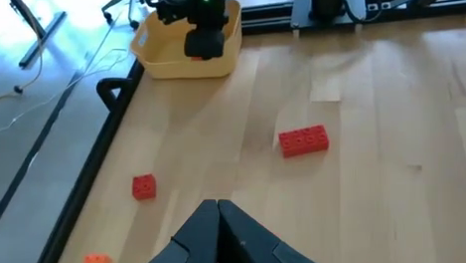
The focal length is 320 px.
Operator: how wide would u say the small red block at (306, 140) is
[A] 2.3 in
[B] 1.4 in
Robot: B
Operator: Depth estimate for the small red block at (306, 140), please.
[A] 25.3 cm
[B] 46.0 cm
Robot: B
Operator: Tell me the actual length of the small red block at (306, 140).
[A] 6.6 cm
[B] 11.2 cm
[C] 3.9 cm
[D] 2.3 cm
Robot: A
